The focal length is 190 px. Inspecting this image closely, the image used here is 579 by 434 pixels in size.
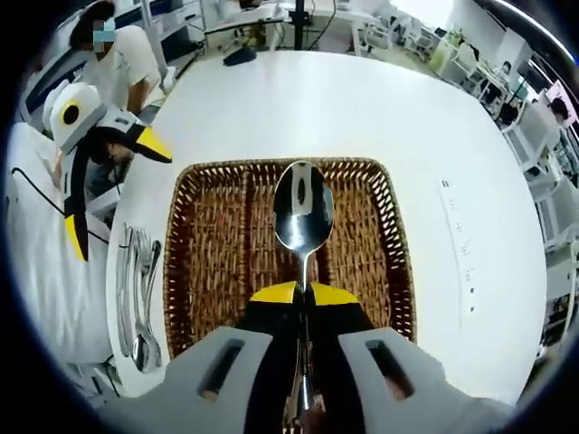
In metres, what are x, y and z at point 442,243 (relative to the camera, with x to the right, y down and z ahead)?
(0.213, 0.060, 0.221)

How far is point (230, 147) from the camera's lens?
0.28 m

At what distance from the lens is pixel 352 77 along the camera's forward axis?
392 millimetres

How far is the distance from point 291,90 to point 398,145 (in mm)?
237

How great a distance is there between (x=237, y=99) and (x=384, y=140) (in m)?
0.29

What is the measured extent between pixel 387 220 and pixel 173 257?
24.1 centimetres

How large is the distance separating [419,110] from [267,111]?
0.35 metres

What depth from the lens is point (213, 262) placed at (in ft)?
0.65

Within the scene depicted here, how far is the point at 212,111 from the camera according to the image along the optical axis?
319 millimetres

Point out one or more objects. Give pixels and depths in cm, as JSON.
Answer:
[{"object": "spoon", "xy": [302, 220], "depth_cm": 13.8}, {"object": "wicker tray", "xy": [185, 271], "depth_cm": 18.3}]

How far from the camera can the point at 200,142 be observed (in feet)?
0.93

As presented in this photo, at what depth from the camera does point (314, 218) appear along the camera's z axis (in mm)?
140

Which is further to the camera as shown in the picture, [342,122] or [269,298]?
[342,122]

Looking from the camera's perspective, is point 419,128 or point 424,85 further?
point 424,85

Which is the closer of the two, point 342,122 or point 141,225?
point 141,225

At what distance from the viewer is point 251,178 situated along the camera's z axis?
226 millimetres

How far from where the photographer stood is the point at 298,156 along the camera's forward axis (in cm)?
27.4

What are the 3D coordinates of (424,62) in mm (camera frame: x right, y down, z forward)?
(2112, -2373, 2025)
